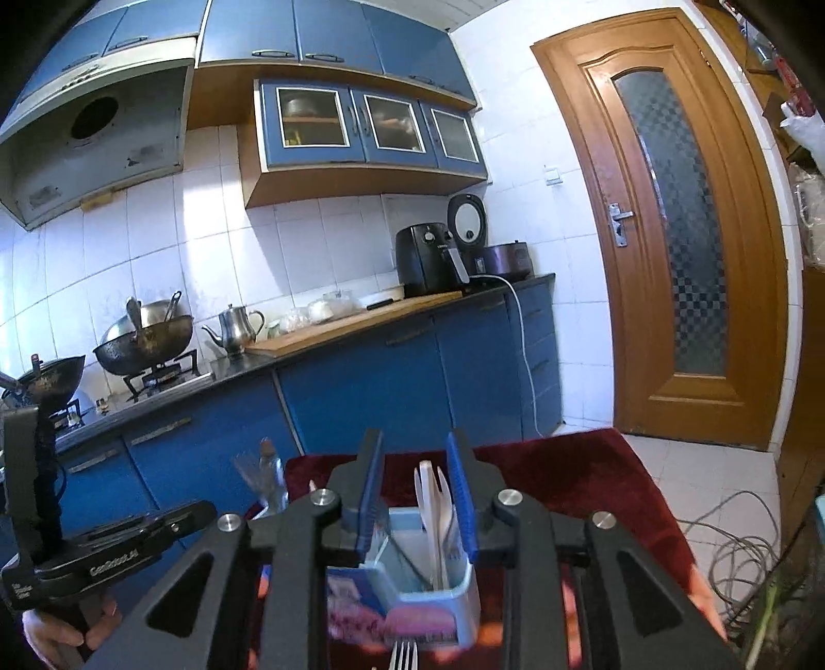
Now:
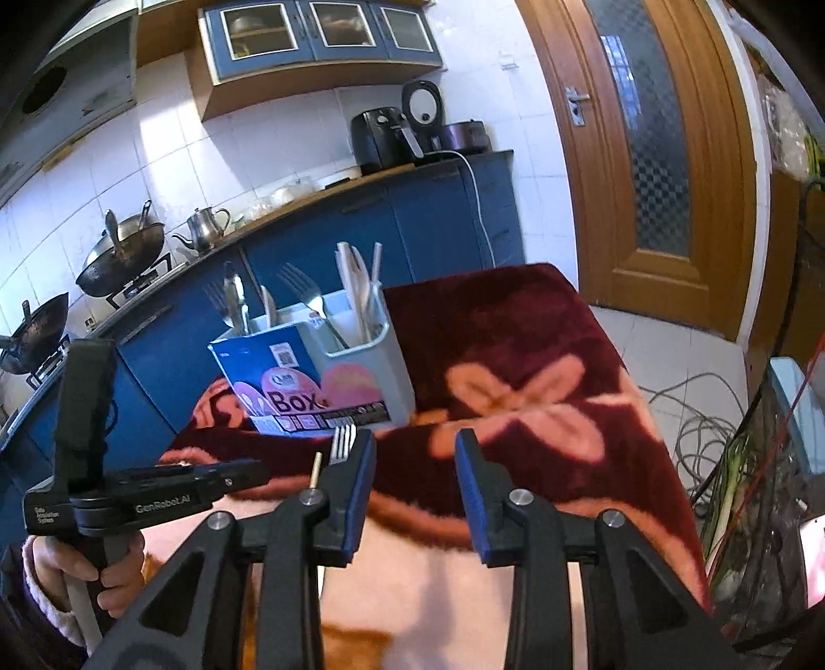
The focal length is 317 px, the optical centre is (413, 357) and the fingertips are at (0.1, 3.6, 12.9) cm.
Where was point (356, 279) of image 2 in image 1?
[436, 503]
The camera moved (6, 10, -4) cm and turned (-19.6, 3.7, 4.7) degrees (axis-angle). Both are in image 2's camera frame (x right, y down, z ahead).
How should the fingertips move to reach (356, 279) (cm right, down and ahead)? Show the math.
Same point in image 1: (436, 503)
Lens distortion: too large to triangulate
Depth ≈ 28.0 cm
Right of the camera ≈ -5.2 cm
Down from the camera ≈ -7.1 cm
From the fingertips = (right, down, depth) - fingertips = (-5.2, -7.1, 28.0) - (0.1, 3.6, 12.9) = (-5.3, -10.7, 15.1) cm
If I closed now, would that point be between the fingertips? no
